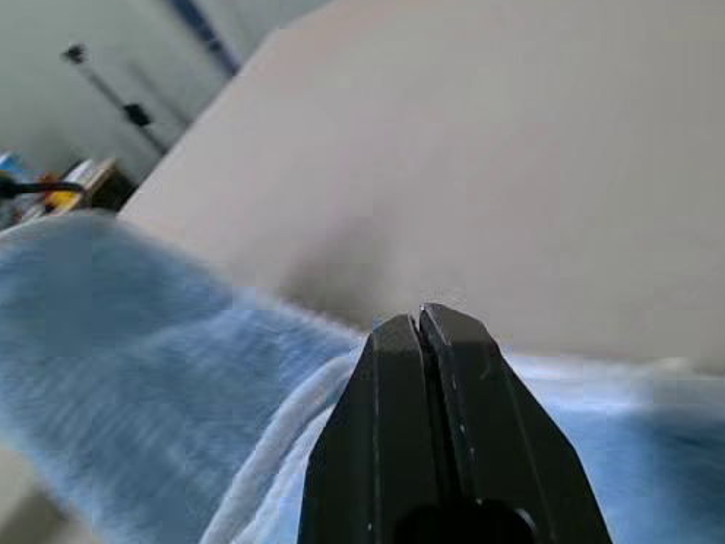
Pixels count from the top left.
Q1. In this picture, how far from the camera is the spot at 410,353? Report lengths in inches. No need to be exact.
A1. The camera is 3in from the spot at 410,353.

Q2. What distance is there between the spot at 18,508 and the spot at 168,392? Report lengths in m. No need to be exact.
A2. ~0.28m

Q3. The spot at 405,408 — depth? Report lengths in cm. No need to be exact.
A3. Somewhere near 7cm.

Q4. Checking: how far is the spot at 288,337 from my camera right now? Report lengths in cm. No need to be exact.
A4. Close to 18cm.

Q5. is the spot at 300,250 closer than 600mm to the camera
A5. yes

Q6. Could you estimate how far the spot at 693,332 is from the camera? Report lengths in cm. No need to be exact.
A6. 16cm, roughly.

